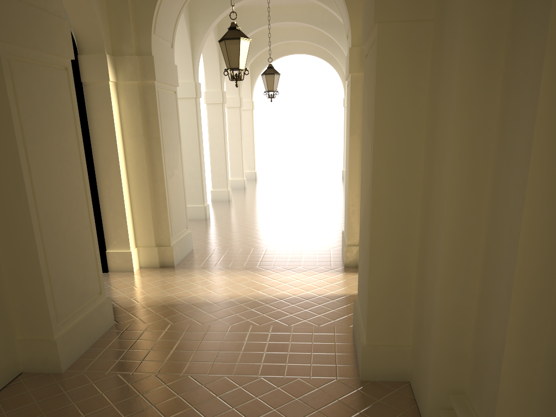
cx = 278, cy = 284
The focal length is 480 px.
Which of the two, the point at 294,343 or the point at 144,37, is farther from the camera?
the point at 144,37

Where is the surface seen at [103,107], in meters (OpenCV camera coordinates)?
(-3.18, -3.22, 8.67)

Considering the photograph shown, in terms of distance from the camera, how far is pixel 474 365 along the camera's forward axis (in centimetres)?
386

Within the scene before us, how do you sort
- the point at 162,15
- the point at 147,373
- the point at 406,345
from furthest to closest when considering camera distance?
the point at 162,15, the point at 147,373, the point at 406,345

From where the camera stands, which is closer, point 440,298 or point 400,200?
point 440,298

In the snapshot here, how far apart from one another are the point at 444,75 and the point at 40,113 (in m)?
4.23

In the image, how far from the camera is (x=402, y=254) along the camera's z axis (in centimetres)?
487

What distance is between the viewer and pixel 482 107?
3463 millimetres

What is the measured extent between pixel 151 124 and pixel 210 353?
5195 mm

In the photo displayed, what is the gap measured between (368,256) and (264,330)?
228 centimetres

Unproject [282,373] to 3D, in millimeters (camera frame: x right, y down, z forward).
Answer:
(53, 1035, 5501)

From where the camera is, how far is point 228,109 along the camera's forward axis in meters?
21.1

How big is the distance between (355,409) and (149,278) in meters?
5.60

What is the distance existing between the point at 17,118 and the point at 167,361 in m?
3.12

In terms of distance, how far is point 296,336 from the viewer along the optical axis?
6452 mm

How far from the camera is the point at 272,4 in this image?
15.9 meters

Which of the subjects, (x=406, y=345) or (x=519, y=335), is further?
(x=406, y=345)

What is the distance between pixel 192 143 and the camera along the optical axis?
14.2m

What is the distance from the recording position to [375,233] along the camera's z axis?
4830 mm

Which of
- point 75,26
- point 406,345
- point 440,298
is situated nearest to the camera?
point 440,298

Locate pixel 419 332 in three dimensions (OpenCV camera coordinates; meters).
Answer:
(1.40, 0.48, 4.70)

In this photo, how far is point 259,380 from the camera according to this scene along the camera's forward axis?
17.6 feet

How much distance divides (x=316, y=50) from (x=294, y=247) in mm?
16434
